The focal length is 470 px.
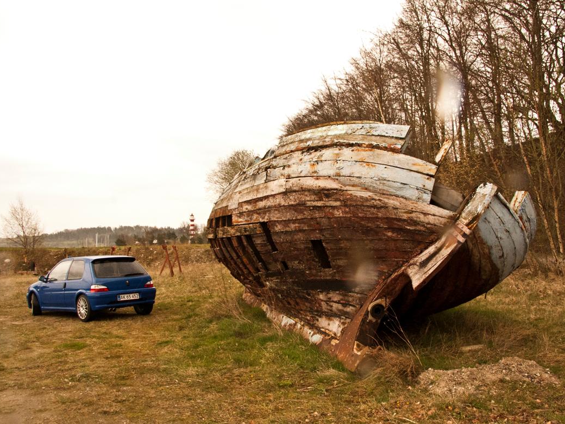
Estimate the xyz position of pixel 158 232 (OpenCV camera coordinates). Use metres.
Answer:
(-15.04, 2.47, 57.82)

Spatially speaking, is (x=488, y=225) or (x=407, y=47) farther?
(x=407, y=47)

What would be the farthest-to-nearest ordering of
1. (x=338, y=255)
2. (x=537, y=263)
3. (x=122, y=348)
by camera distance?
(x=537, y=263)
(x=122, y=348)
(x=338, y=255)

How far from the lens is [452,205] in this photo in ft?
16.9

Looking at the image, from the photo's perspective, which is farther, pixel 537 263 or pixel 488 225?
pixel 537 263

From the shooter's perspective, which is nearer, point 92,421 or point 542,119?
point 92,421

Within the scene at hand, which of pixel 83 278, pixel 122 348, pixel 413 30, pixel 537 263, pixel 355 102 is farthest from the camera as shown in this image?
pixel 355 102

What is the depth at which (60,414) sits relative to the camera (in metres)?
4.26

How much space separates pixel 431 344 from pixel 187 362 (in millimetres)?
3042

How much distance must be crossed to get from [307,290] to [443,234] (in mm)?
2090

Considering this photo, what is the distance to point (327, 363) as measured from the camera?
5327 millimetres

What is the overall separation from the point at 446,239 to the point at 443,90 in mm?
16937

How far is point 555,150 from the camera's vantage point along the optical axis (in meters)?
11.7

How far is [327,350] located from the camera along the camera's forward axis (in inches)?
223

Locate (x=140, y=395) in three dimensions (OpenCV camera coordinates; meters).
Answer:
(-1.43, 1.85, 4.82)

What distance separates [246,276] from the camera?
8.88m

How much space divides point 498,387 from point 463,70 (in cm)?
1599

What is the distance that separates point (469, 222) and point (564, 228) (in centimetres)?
975

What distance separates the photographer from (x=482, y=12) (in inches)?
593

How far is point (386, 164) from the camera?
5.18 metres

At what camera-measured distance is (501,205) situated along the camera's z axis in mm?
5038

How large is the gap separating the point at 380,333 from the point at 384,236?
56.1 inches

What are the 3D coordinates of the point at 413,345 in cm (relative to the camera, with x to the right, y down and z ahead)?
(161, 164, 578)
